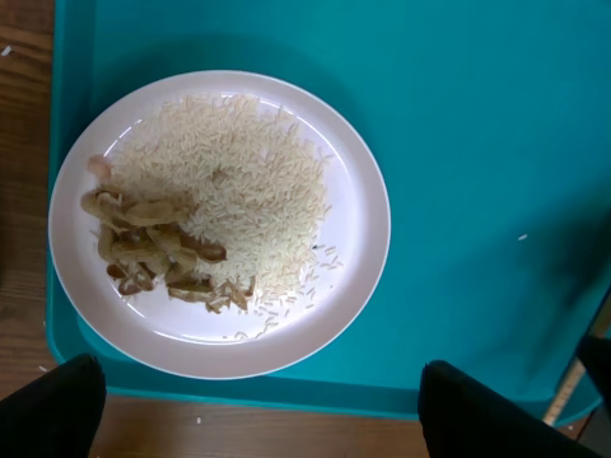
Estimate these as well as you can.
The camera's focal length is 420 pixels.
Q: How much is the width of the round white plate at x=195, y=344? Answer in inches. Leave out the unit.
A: 7.2
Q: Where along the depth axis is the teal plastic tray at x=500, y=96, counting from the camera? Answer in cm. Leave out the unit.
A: 22.8
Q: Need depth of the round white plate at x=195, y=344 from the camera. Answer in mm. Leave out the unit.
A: 269
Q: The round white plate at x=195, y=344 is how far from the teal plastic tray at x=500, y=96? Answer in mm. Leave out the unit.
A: 234
